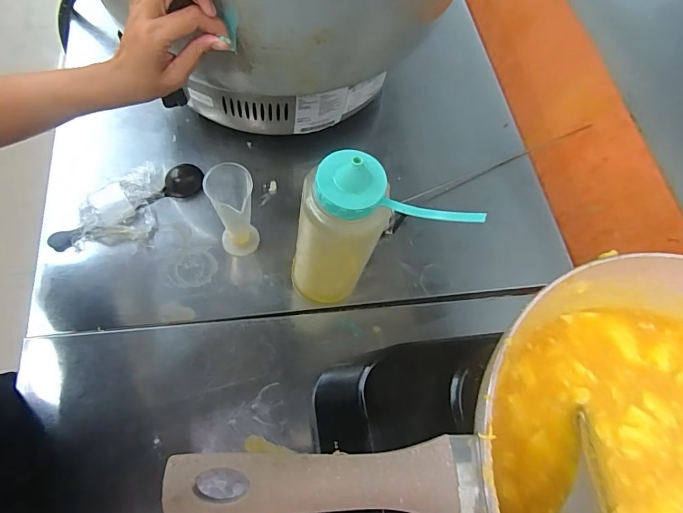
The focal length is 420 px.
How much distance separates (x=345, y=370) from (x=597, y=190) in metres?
0.556

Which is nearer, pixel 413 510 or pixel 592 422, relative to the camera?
pixel 413 510

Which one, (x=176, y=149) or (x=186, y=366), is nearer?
(x=186, y=366)

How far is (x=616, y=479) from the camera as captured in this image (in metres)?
0.332

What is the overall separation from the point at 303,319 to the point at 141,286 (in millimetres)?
209

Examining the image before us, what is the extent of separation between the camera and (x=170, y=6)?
12.63 inches

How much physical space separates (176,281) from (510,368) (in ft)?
1.256

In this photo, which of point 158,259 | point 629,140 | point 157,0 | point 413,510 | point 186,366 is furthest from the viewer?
point 629,140

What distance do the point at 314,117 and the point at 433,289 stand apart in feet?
0.897

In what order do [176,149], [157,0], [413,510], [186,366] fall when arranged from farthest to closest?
[176,149]
[186,366]
[157,0]
[413,510]

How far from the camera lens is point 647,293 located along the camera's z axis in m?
0.387

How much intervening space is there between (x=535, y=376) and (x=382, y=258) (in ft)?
0.844

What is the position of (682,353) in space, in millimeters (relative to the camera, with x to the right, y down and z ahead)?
(271, 78, 378)

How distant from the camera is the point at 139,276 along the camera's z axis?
0.512 m

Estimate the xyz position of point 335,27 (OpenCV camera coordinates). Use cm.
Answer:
(-0.7, -20.7, 38.0)

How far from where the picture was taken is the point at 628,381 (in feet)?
1.188

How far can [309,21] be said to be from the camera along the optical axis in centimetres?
36.7

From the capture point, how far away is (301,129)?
1.885 ft

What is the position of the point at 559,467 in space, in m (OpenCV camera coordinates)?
(0.156, 0.154, 0.331)

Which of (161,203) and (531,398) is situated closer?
(531,398)

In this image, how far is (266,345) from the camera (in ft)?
1.620

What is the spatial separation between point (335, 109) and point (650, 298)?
389 mm

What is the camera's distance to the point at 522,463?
0.328 metres
